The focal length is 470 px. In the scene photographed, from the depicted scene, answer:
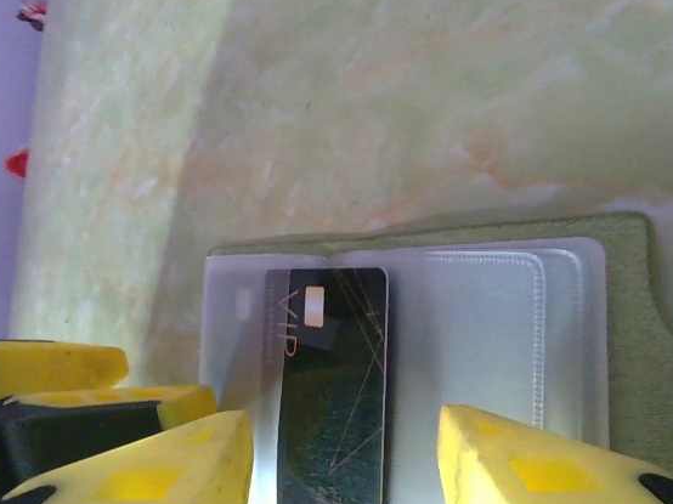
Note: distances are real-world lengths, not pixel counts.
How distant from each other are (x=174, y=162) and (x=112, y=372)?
11.0 centimetres

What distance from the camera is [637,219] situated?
0.091 m

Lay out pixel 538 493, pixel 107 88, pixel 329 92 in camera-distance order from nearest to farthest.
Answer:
pixel 538 493
pixel 329 92
pixel 107 88

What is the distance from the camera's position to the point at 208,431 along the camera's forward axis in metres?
0.082

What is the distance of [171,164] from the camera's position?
237mm

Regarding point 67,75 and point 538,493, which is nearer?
point 538,493

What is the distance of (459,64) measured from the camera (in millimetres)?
123

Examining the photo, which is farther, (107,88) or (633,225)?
(107,88)

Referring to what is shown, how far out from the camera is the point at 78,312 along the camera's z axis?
1.048 ft

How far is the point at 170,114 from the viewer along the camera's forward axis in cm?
24.3

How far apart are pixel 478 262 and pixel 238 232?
10.6 centimetres

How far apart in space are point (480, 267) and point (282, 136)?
3.71 inches

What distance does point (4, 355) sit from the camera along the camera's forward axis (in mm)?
208

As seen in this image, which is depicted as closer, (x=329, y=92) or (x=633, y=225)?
(x=633, y=225)

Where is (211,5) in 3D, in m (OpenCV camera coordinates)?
(-0.059, -0.117, 0.222)

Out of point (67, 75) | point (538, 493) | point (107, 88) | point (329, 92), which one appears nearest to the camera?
point (538, 493)

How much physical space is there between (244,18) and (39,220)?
0.319 m

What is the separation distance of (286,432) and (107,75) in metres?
0.284

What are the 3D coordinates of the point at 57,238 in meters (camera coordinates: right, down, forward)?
(-0.220, -0.011, 0.370)

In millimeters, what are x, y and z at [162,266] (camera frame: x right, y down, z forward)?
(-87, 7, 235)

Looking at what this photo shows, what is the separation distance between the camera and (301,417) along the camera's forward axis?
0.146 metres

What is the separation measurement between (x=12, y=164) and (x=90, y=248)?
1.030 feet

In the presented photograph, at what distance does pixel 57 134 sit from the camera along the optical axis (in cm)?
39.7
